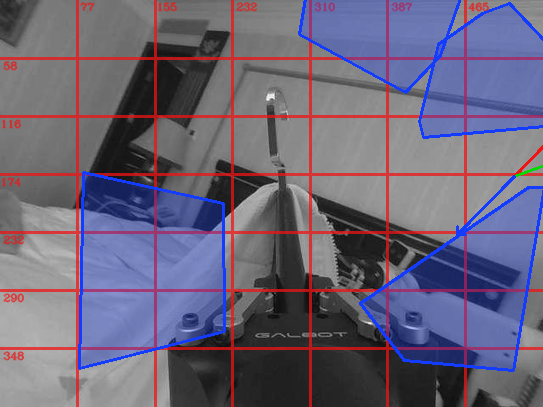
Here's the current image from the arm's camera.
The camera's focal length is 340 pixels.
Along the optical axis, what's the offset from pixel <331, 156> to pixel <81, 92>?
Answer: Relative to the camera, pixel <81, 92> is deeper than pixel <331, 156> by 101 centimeters.
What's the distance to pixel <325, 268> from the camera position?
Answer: Seen from the camera, pixel <325, 268> lies at a depth of 27 centimeters.
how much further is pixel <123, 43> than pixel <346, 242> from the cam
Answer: Relative to pixel <346, 242>, pixel <123, 43> is further back by 137 centimeters.
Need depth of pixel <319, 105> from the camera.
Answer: Pixel <319, 105> appears at a camera distance of 223 centimeters.
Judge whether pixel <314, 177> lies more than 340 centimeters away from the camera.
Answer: No.
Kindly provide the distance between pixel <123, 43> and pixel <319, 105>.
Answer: The direct distance between pixel <123, 43> and pixel <319, 105> works out to 226 centimeters.
